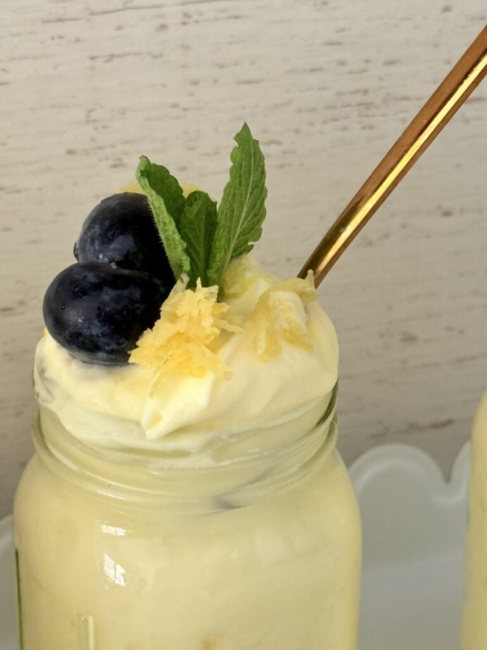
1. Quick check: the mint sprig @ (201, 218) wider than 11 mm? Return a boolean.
True
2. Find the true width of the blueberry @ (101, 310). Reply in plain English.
The width of the blueberry @ (101, 310) is 20 mm.
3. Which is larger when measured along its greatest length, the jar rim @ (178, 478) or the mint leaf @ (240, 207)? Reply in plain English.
Setting the jar rim @ (178, 478) against the mint leaf @ (240, 207), the bigger one is the jar rim.
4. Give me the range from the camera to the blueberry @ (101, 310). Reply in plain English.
In this image, the depth of the blueberry @ (101, 310) is roughly 236 mm.
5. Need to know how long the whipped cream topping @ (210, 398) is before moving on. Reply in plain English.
The longest visible dimension of the whipped cream topping @ (210, 398) is 47 mm.
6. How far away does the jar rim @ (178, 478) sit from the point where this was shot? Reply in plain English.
The camera sees the jar rim @ (178, 478) at a depth of 246 mm.
